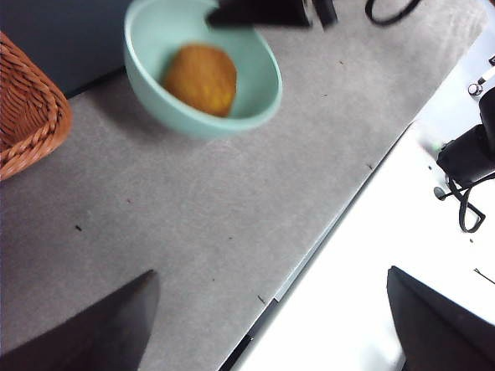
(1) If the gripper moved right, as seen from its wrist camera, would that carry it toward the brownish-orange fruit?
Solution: No
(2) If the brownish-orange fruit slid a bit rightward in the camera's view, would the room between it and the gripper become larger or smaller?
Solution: Smaller
